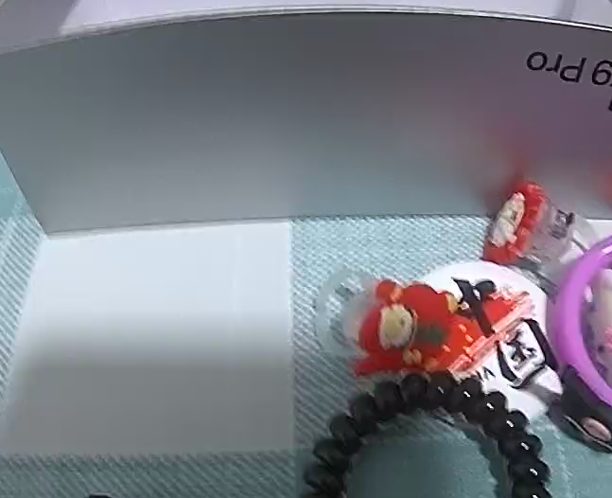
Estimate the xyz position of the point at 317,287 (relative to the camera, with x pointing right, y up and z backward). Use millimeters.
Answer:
(3, -9, -142)

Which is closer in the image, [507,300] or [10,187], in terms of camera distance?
[507,300]

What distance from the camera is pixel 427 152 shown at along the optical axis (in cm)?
13.6

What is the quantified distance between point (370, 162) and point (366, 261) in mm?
25

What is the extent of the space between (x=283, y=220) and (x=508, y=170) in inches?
2.35

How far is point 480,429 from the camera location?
11.7cm

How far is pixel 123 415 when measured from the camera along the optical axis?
0.12m

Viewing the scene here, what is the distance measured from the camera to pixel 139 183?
0.468ft

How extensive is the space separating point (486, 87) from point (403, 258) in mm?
49

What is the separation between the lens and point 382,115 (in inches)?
5.01

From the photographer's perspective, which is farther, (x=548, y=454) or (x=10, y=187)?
(x=10, y=187)

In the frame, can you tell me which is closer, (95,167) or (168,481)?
(168,481)

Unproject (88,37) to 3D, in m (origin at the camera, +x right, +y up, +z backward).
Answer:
(-0.045, 0.045, -0.109)

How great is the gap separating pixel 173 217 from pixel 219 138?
0.100ft

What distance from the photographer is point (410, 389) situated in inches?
4.48

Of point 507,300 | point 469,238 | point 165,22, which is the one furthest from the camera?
point 469,238

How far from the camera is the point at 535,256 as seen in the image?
0.13 meters

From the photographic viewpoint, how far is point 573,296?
4.75 inches

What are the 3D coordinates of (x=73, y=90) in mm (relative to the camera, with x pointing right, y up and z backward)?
(-51, 36, -119)

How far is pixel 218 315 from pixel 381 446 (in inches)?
1.95

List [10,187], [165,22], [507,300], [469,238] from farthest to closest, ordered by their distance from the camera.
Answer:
[10,187]
[469,238]
[507,300]
[165,22]

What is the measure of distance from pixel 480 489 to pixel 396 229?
0.07 metres

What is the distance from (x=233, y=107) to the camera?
0.12m
